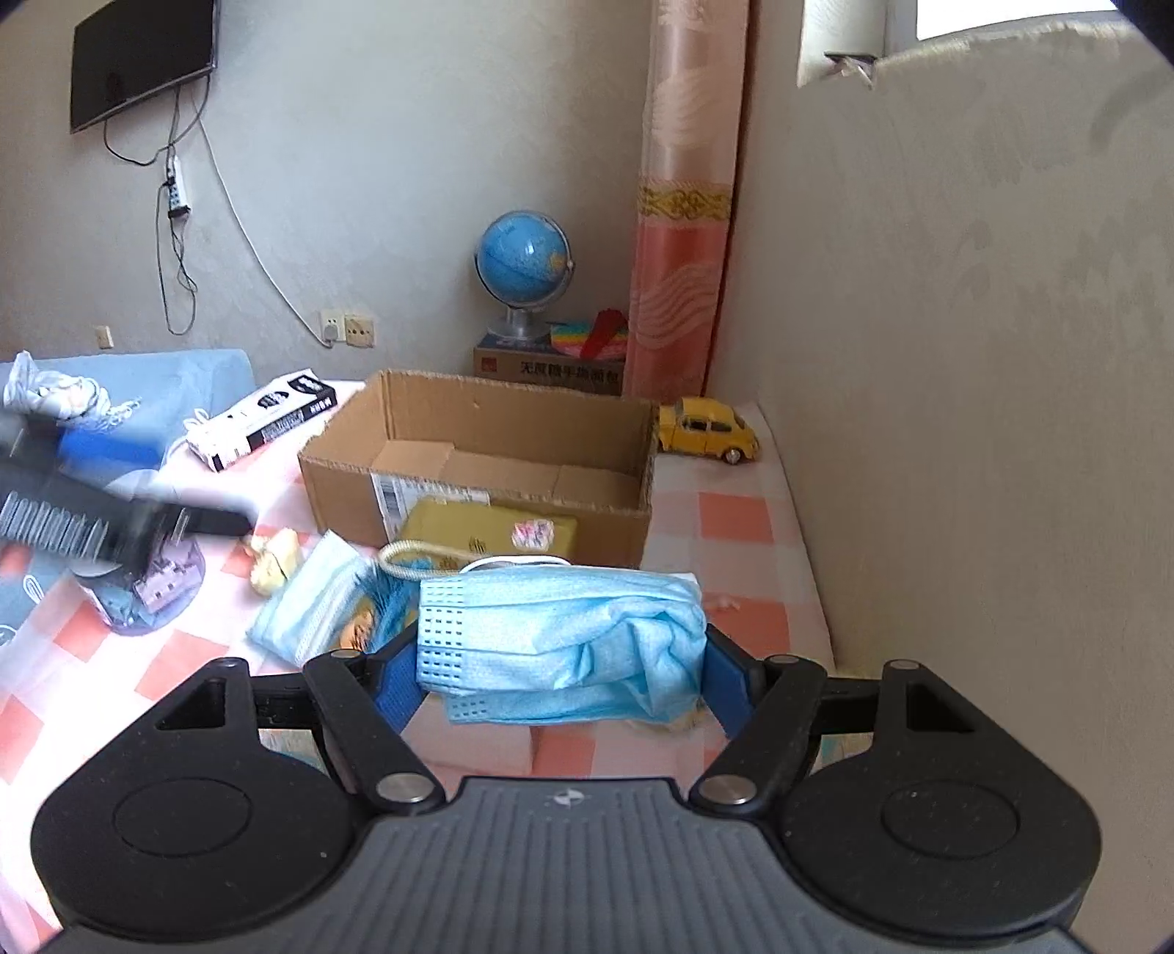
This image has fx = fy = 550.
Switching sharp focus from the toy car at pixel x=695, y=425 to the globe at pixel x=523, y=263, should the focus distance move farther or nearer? Farther.
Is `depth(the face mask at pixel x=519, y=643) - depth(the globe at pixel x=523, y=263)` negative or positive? Negative.
